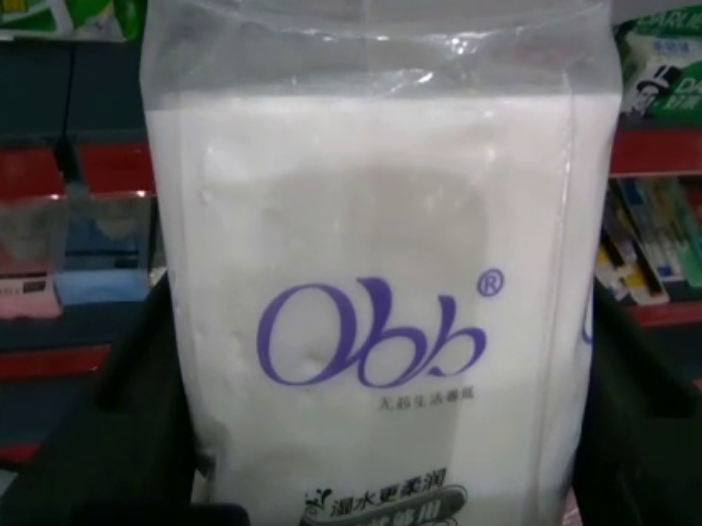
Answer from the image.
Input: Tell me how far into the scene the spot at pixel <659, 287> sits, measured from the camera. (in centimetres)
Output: Roughly 84.7 centimetres.
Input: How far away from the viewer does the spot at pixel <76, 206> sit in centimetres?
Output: Roughly 73.7 centimetres.
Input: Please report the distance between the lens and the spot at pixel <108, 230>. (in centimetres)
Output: Roughly 73.4 centimetres.
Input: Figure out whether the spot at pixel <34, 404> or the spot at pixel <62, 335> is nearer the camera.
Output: The spot at pixel <62, 335>.
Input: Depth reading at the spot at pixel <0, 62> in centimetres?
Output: Roughly 37.3 centimetres.
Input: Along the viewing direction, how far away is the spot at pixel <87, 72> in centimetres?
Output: Roughly 37.8 centimetres.
